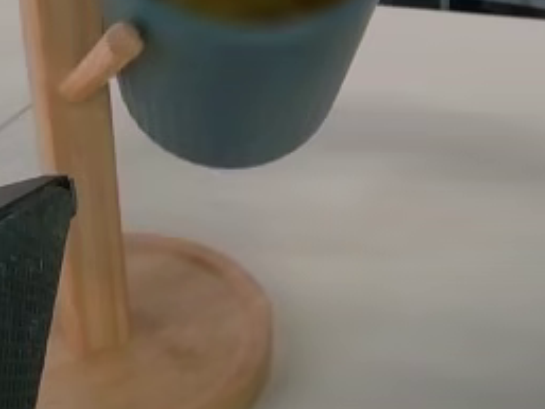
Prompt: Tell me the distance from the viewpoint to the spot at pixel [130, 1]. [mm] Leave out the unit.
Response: 191

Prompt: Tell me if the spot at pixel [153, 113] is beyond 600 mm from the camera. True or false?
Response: false

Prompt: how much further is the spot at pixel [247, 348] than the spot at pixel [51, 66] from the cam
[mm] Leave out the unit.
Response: 65

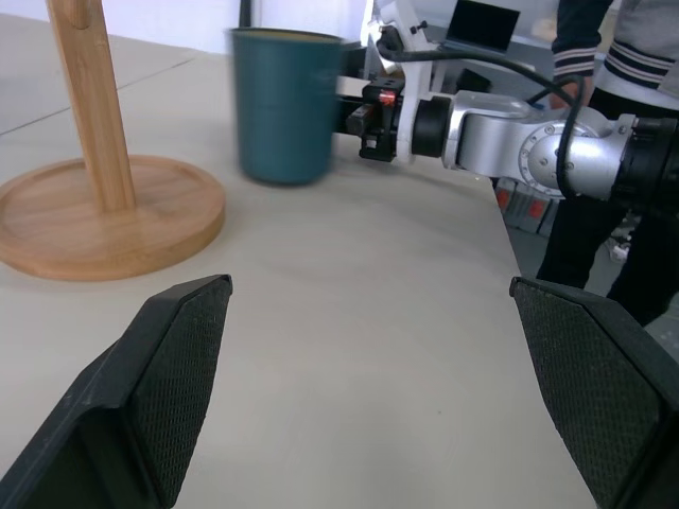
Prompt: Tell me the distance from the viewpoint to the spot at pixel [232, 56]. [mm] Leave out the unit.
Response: 275

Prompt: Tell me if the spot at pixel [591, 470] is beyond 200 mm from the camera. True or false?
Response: false

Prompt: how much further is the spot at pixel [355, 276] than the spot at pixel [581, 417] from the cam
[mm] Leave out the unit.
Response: 165

